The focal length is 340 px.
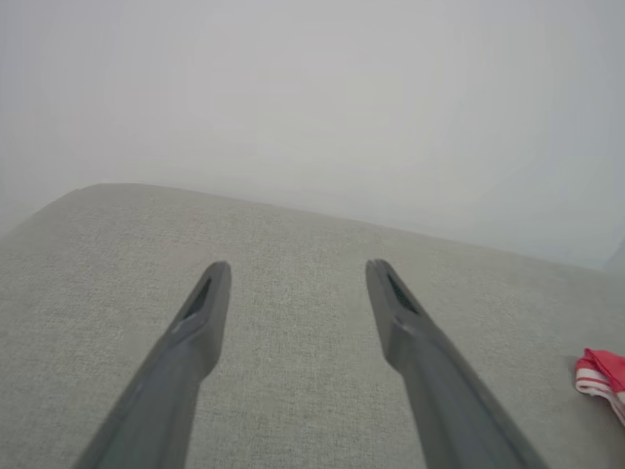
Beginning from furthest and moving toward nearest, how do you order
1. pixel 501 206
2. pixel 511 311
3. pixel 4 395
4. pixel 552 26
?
pixel 501 206
pixel 552 26
pixel 511 311
pixel 4 395

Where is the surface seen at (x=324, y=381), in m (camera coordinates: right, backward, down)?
(0.008, -0.236, 0.100)

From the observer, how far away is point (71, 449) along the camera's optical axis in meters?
0.179

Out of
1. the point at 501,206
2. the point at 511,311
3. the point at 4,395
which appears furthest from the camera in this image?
the point at 501,206

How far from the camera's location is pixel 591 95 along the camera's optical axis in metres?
0.571

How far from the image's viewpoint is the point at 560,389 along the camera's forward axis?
256 mm

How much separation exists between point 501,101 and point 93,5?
0.656 m

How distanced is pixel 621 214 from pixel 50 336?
0.970 m

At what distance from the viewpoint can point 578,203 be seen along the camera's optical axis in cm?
69.3

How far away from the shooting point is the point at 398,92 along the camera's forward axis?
1.813 feet

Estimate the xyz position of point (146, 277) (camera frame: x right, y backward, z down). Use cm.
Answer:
(-14.3, -29.1, 3.7)

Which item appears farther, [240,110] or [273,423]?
[240,110]

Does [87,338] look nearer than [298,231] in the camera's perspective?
Yes

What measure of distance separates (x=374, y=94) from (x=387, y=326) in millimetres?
535

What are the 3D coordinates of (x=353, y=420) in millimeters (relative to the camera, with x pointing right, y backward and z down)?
(26, -219, 116)

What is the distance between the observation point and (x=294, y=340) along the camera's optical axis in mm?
259

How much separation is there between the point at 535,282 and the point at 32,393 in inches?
17.06

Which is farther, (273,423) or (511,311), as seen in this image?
(511,311)

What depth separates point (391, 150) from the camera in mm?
609

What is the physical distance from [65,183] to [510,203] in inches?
33.55

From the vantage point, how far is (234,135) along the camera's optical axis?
0.580 metres

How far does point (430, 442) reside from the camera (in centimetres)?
6.8

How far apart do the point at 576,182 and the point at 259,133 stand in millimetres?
618
